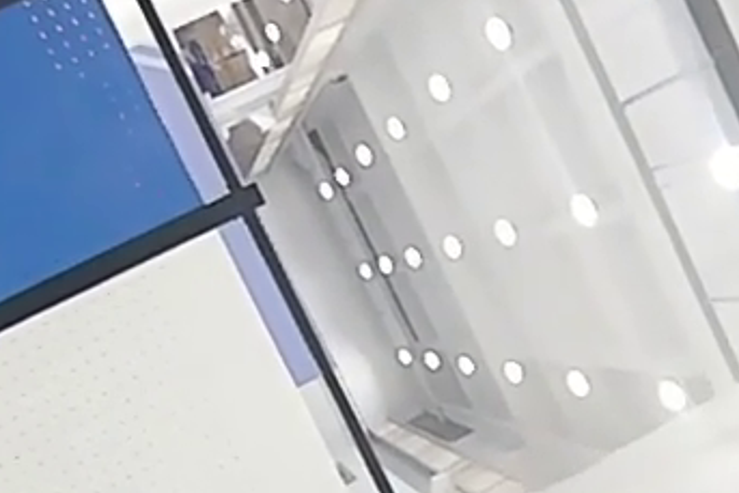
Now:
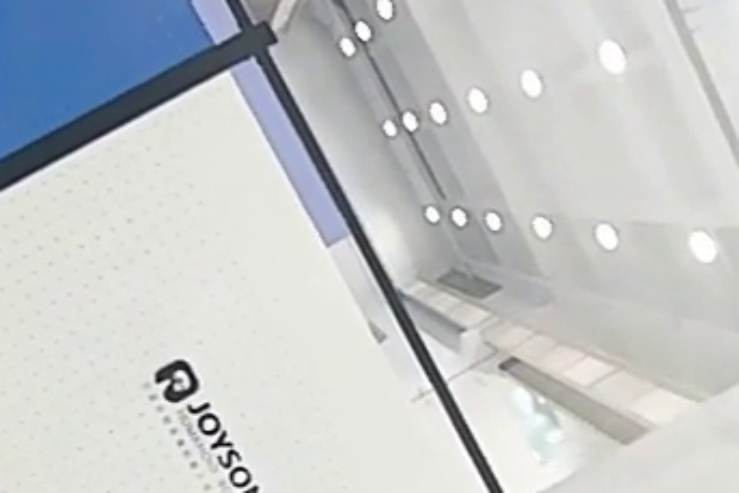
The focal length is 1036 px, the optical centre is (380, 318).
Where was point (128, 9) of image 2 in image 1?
[115, 158]
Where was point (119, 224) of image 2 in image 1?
[103, 370]
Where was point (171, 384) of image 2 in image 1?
out of view
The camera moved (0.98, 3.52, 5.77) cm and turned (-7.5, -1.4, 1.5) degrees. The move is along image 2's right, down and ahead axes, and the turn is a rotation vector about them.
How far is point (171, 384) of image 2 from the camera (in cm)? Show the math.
In image 1: out of view, so can't triangulate
Depth ≈ 234.1 cm
